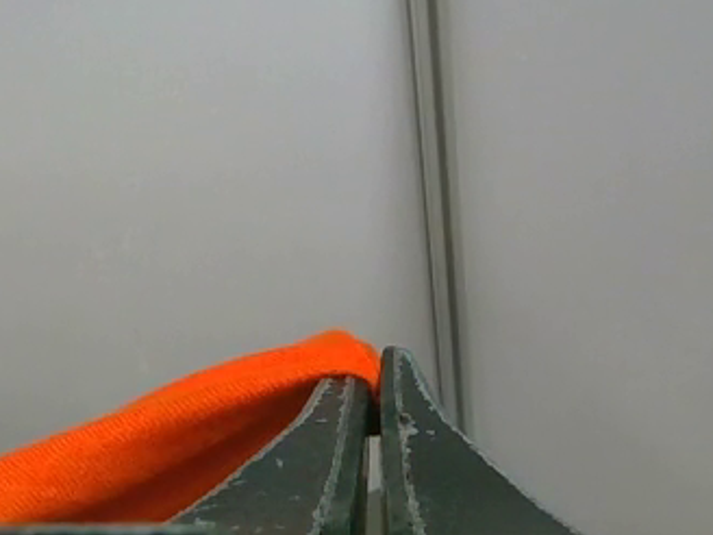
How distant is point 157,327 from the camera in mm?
777

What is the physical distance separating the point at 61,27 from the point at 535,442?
0.532 meters

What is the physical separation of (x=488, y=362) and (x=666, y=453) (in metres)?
0.274

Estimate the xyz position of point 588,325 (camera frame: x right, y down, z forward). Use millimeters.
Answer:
(175, 43, 636)

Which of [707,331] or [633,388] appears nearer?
[707,331]

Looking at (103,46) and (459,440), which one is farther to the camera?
(103,46)

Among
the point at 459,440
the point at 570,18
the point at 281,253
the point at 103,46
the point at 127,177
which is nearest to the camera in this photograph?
the point at 459,440

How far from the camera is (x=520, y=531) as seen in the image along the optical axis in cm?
7.2

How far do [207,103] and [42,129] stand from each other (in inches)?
5.08

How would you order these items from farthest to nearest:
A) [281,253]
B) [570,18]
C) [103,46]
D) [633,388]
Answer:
1. [281,253]
2. [103,46]
3. [633,388]
4. [570,18]

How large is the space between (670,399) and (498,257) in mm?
226

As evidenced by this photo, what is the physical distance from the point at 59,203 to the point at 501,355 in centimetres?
41.3

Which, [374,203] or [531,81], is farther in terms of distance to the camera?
[374,203]

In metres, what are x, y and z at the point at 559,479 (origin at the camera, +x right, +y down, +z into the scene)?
(0.182, 0.190, 0.759)

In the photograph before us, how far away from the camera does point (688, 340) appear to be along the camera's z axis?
52.4 centimetres

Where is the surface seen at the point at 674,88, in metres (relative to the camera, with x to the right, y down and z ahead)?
(0.179, -0.101, 0.468)

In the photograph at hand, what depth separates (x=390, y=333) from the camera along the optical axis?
88.2cm

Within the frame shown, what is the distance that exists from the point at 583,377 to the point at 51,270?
17.38 inches

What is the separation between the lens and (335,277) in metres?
0.826

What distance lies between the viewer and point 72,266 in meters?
0.721

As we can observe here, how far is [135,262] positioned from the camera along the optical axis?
2.430 ft

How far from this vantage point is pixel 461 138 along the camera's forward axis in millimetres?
750

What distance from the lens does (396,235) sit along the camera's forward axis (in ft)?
2.723
